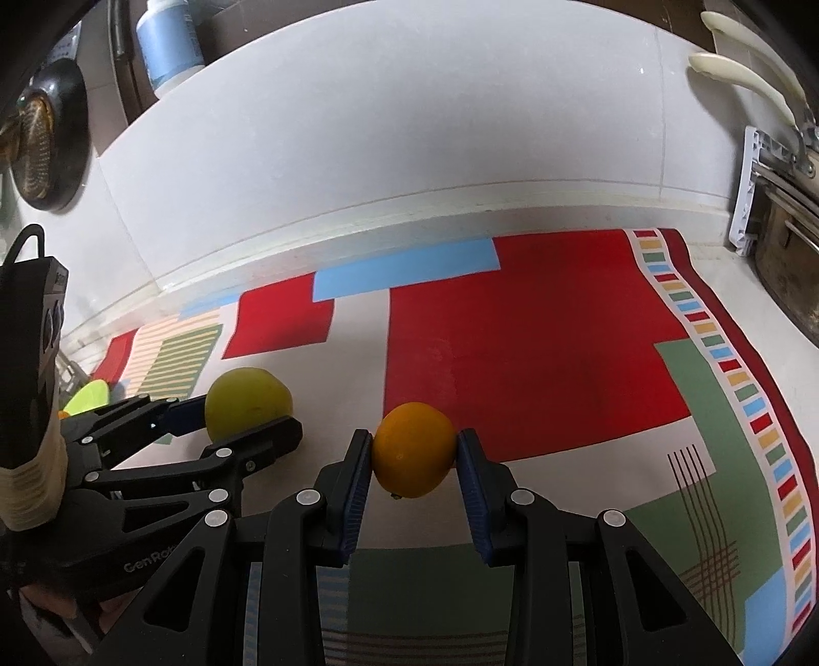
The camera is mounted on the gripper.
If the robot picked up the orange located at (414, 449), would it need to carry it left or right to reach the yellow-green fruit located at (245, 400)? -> left
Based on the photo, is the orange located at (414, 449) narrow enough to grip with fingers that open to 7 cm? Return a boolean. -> true
